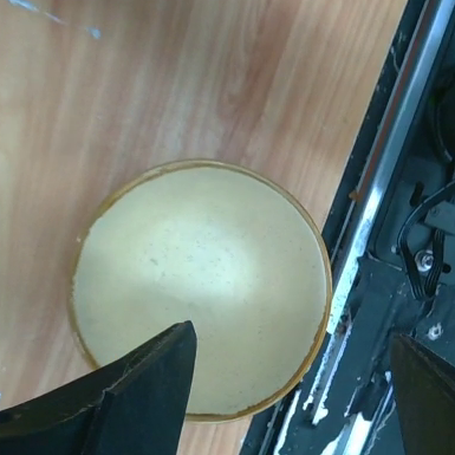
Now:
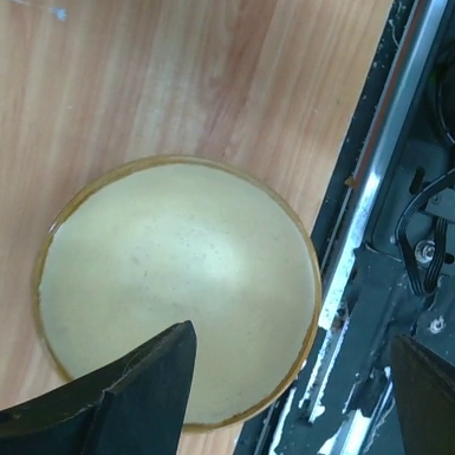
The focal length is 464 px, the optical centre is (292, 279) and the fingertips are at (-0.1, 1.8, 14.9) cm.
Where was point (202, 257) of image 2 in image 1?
[217, 260]
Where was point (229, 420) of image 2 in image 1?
[243, 411]
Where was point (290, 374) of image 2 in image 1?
[300, 369]
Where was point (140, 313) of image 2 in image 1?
[156, 311]
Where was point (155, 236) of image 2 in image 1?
[173, 239]
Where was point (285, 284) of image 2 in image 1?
[296, 284]
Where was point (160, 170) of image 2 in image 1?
[186, 173]
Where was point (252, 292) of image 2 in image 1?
[264, 292]
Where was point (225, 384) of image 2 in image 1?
[238, 378]
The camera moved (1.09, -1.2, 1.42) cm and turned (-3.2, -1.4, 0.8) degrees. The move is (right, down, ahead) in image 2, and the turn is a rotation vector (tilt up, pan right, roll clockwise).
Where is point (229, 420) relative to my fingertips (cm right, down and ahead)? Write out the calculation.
Match in image 1: (243, 411)
Lens distortion: small
Corrected for the turn = (243, 411) rotated by (3.2, 1.4, -0.8) degrees = (257, 384)
Shift in y = 384 - 420 = -36 px
Pixels from centre = 384 - 279 = 105 px
Depth = (focal length * move down - pixels from centre * move ahead) / shift = (464 * (-1.2) - 105 * 1.42) / (-36) = (-556.8 - 149.1) / (-36) = -705.9 / (-36) = 19.6 cm
Right of the camera = (x - centre x) * depth / focal length = (229 - 292) * 19.6 / 464 = -2.7 cm
Down from the camera = (y - centre y) * depth / focal length = (420 - 279) * 19.6 / 464 = 6.0 cm
From the fingertips = (right, down, depth) - fingertips = (-2.7, 6.0, 19.6) - (-0.1, 1.8, 14.9) = (-2.6, 4.2, 4.7) cm
Between the fingers? no
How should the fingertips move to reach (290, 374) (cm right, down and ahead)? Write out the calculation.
Match in image 1: (300, 369)
Lens distortion: small
Corrected for the turn = (300, 369) rotated by (3.2, 1.4, -0.8) degrees = (312, 342)
Shift in y = 342 - 374 = -32 px
Pixels from centre = 342 - 279 = 63 px
Depth = (focal length * move down - pixels from centre * move ahead) / shift = (464 * (-1.2) - 63 * 1.42) / (-32) = (-556.8 - 89.46) / (-32) = -646.26 / (-32) = 20.2 cm
Right of the camera = (x - centre x) * depth / focal length = (290 - 292) * 20.2 / 464 = -0.1 cm
Down from the camera = (y - centre y) * depth / focal length = (374 - 279) * 20.2 / 464 = 4.1 cm
From the fingertips = (right, down, depth) - fingertips = (-0.1, 4.1, 20.2) - (-0.1, 1.8, 14.9) = (0.0, 2.3, 5.3) cm
Between the fingers? no
